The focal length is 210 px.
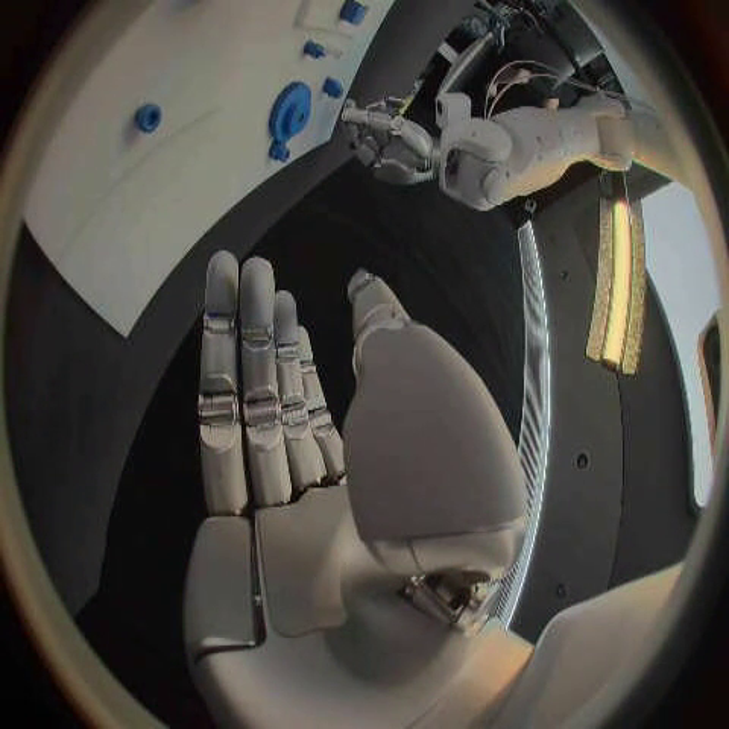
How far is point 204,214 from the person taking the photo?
15.3 cm

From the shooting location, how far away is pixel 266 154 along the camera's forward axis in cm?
17.9

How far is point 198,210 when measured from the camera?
5.57 inches

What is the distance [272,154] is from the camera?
7.19 inches

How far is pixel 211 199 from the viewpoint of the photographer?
0.493 ft
